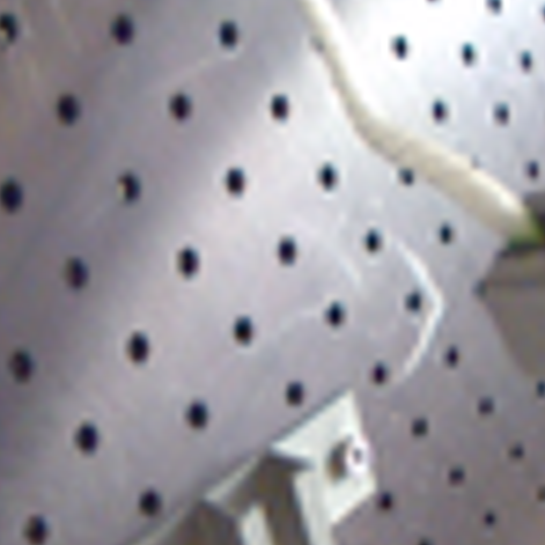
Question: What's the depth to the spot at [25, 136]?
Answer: 0.211 m

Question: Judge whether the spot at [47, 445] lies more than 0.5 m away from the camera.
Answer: no

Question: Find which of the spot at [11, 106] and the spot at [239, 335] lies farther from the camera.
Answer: the spot at [239, 335]

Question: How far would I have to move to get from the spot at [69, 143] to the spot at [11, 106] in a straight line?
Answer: 0.019 m

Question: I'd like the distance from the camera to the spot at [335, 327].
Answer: 0.265 m

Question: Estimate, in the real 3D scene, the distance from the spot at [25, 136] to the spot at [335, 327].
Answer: 0.114 m

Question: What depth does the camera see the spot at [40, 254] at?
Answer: 0.213 m

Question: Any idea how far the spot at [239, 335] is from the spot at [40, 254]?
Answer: 0.074 m

